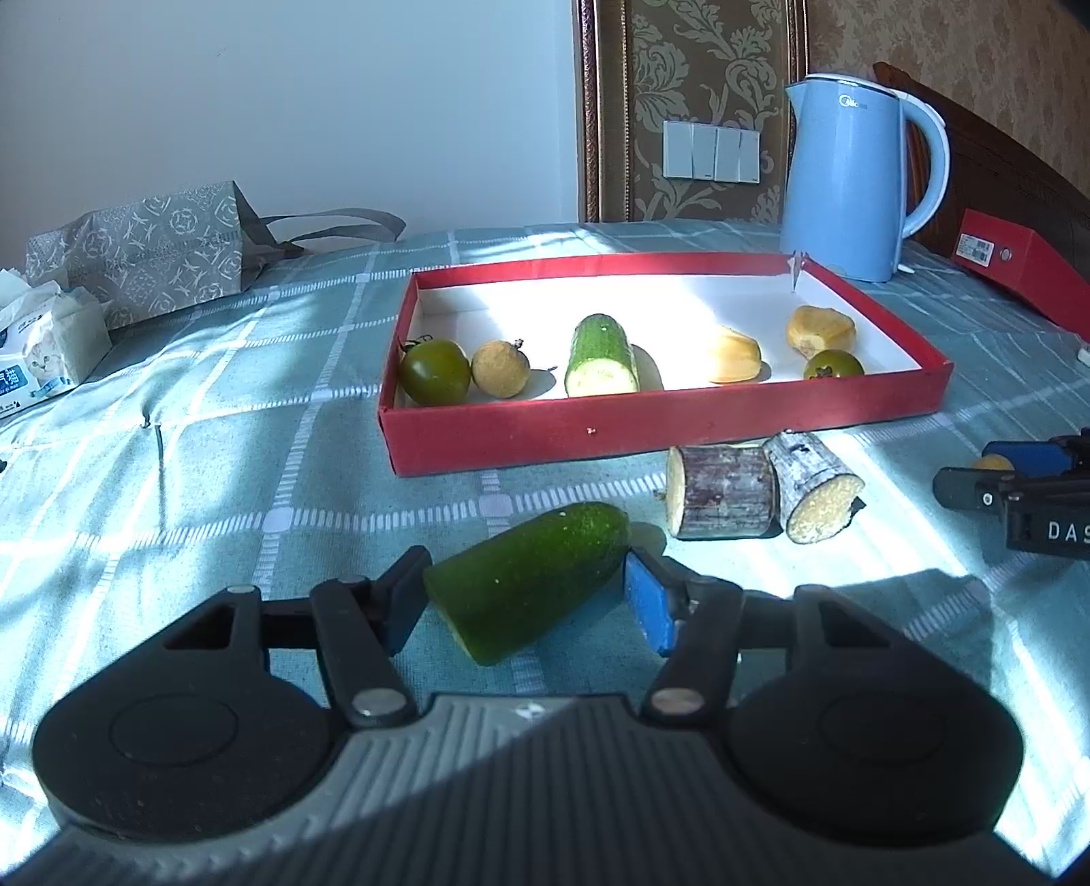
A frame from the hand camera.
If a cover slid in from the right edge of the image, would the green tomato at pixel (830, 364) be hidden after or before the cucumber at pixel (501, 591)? Before.
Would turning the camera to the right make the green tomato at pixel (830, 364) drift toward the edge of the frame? No.
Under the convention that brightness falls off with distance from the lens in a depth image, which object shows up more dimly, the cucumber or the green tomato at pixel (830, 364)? The green tomato.
